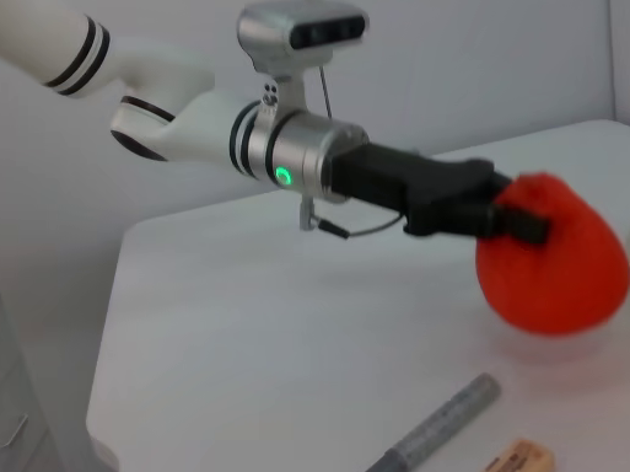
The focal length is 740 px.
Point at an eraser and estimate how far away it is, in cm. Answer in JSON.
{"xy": [526, 460], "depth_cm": 36.3}
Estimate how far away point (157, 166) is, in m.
0.845
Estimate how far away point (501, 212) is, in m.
0.418
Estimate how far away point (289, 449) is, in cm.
41.7
